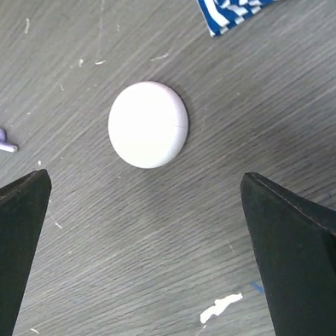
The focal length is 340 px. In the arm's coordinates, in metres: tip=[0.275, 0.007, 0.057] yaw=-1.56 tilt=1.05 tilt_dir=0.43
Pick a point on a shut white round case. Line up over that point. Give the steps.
Shut white round case: at (147, 124)
Where the gripper would land: (193, 174)
Error right in the picture ≈ -0.020 m
Error up in the picture ≈ 0.027 m
Picture right, in the arm's axes = (cos(yaw), sin(yaw)) = (cos(-1.56), sin(-1.56)) = (0.011, -1.000)
Picture up, in the arm's axes = (-sin(yaw), cos(yaw)) = (1.000, 0.011)
Move = error right × picture right + error up × picture up = -0.020 × (0.011, -1.000) + 0.027 × (1.000, 0.011) = (0.027, 0.020) m
Target = tip + move = (0.275, 0.007) + (0.027, 0.020) = (0.302, 0.027) m
Distance to move = √(0.027² + 0.020²) = 0.034 m
Lined up already (within 0.02 m)? 0.034 ≥ 0.02, so no
